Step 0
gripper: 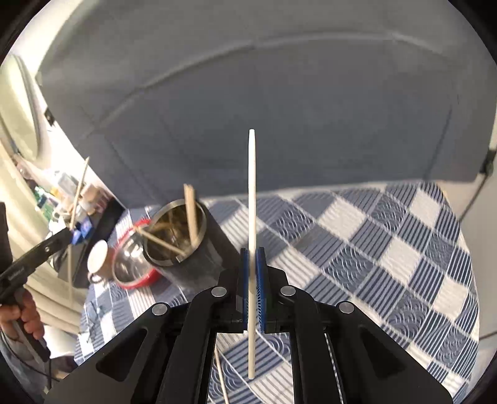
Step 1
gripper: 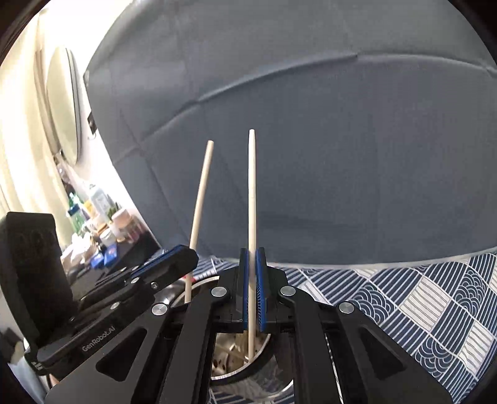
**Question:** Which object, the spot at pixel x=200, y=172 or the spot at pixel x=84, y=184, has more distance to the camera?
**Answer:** The spot at pixel x=84, y=184

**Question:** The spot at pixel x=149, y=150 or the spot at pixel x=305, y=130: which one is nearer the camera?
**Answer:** The spot at pixel x=305, y=130

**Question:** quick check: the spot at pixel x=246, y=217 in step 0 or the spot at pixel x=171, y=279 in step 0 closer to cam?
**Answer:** The spot at pixel x=171, y=279 in step 0

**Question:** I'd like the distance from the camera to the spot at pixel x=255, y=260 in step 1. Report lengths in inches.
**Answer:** 4.8 in

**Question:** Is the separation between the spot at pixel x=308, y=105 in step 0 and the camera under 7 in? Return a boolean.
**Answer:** False

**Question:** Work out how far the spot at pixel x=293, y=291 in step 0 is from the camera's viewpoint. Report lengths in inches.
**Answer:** 3.1 in

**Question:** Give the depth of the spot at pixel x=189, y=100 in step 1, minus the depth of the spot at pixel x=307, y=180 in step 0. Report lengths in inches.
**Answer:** -6.1 in

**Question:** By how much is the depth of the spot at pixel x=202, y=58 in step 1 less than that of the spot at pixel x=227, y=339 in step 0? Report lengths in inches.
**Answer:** 2.9 in

